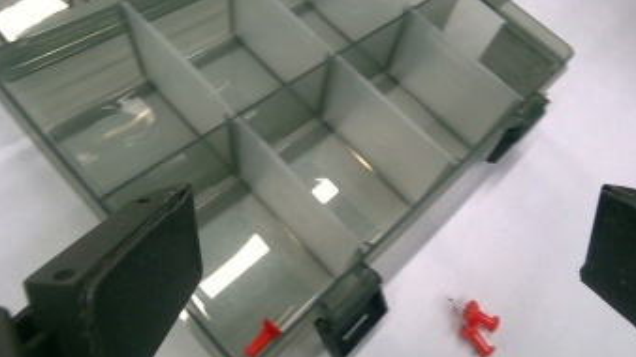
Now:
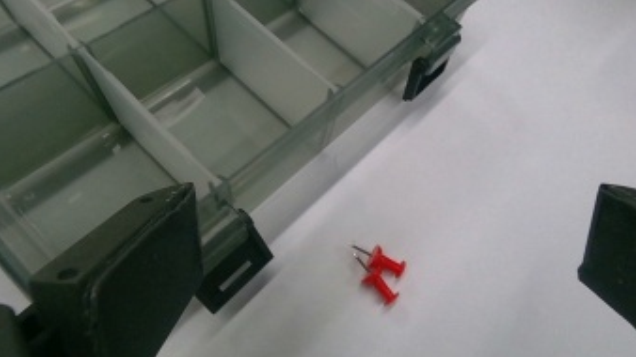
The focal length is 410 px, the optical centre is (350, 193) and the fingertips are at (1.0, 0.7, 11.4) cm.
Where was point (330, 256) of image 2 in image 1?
[430, 309]
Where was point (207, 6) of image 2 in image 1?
[330, 76]
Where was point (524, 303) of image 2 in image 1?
out of view
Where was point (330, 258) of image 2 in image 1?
[430, 311]
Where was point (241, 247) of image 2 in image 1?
[367, 303]
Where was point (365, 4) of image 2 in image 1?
[464, 77]
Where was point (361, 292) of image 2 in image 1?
[459, 344]
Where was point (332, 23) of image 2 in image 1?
[423, 88]
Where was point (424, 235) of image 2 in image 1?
[512, 291]
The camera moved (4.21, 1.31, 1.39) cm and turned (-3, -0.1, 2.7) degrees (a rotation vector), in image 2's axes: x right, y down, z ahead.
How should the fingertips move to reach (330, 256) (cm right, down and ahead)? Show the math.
Same point in image 1: (430, 309)
Lens distortion: small
With the camera's turn undone = (430, 309) rotated by (3, 0.1, -2.7) degrees = (435, 282)
Disparity in x = 435 − 330 = 105 px
Pixels from centre = 435 − 350 = 85 px
Depth = (focal length × move right − pixels from centre × move ahead) ÷ disparity = (410 × 4.21 − 85 × 1.39) ÷ 105 = (1726.1 − 118.15) ÷ 105 = 1607.95 ÷ 105 = 15.3 cm
Right of the camera = (x − centre x) × depth ÷ focal length = (330 − 350) × 15.3 ÷ 410 = -0.7 cm
Down from the camera = (y − centre y) × depth ÷ focal length = (256 − 193) × 15.3 ÷ 410 = 2.4 cm
From the fingertips = (right, down, depth) − fingertips = (-0.7, 2.4, 15.3) − (1.0, 0.7, 11.4) = (-1.7, 1.7, 3.9) cm
Between the fingers? no
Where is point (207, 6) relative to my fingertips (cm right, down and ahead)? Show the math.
Same point in image 1: (330, 76)
Lens distortion: small
With the camera's turn undone = (330, 76) rotated by (3, 0.1, -2.7) degrees = (324, 54)
Disparity in x = 324 − 207 = 117 px
Pixels from centre = 324 − 350 = -26 px
Depth = (focal length × move right − pixels from centre × move ahead) ÷ disparity = (410 × 4.21 − (-26) × 1.39) ÷ 117 = (1726.1 − (-36.14)) ÷ 117 = 1762.24 ÷ 117 = 15.1 cm
Right of the camera = (x − centre x) × depth ÷ focal length = (207 − 350) × 15.1 ÷ 410 = -5.3 cm
Down from the camera = (y − centre y) × depth ÷ focal length = (6 − 193) × 15.1 ÷ 410 = -6.9 cm
From the fingertips = (right, down, depth) − fingertips = (-5.3, -6.9, 15.1) − (1.0, 0.7, 11.4) = (-6.3, -7.6, 3.7) cm
Between the fingers? no
